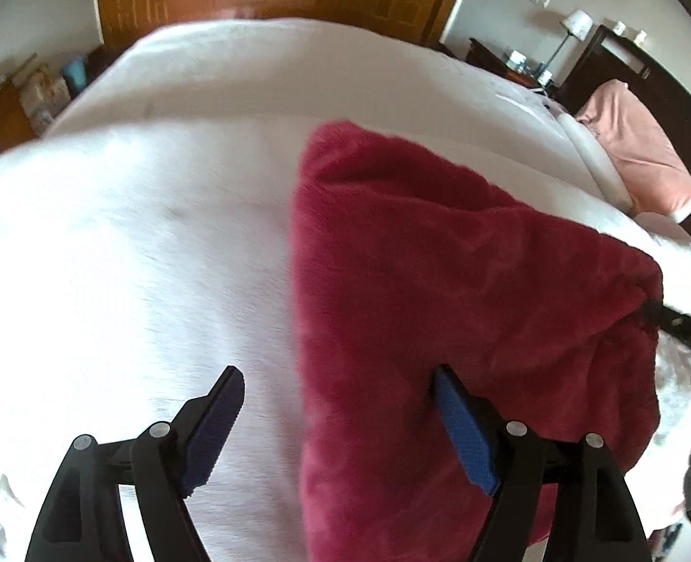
Input: What's the length of the vector from the white bed at pixel 124,260 to the spot at 213,196? If it isn't there, say "none".
Output: 8.4 cm.
